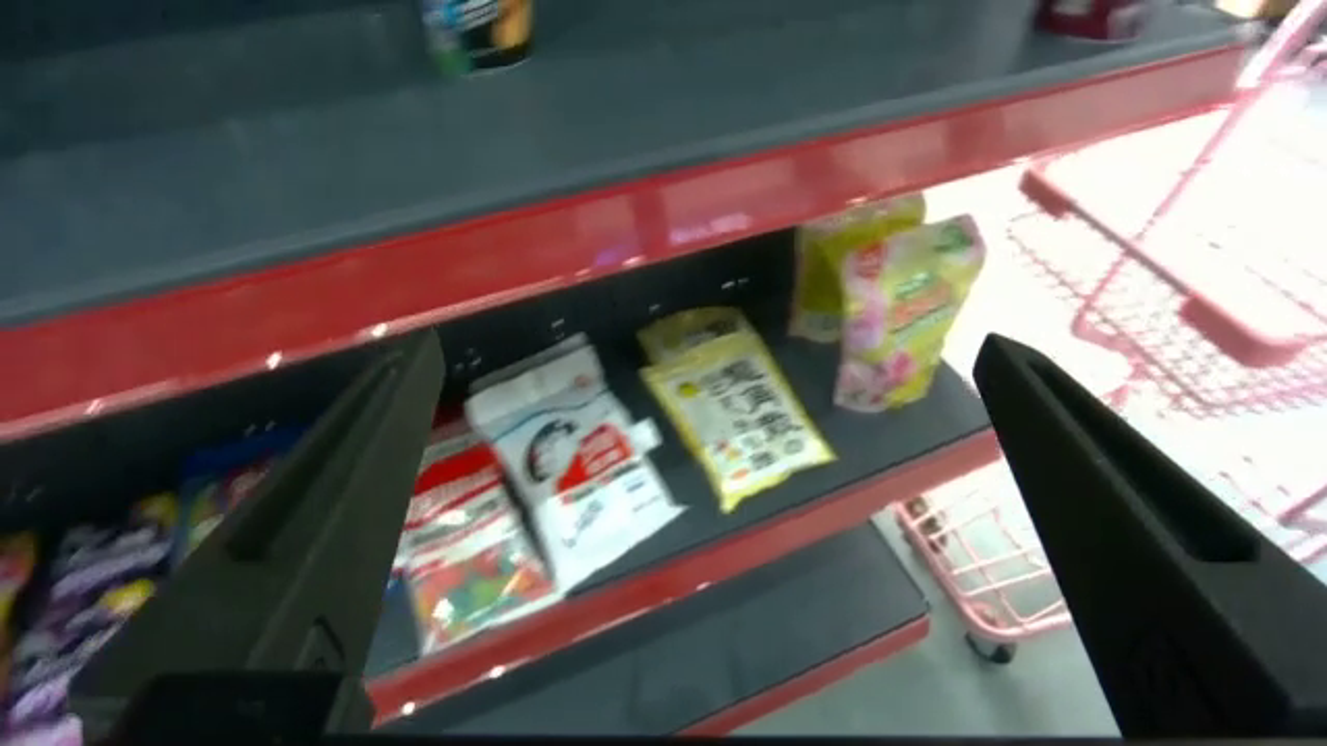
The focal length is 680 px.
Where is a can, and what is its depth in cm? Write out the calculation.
Position in the image: (477, 42)
Edge pixels: (426, 38), (529, 38)
Span in pixels = 529 − 426 = 103 px
Actual span ≈ 6.1 cm
Depth = focal length × actual span / span in pixels = 680 × 6.1 / 103 = 40.3 cm
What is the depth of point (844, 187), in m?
0.363
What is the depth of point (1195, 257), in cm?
60.2
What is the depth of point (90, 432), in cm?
64.5
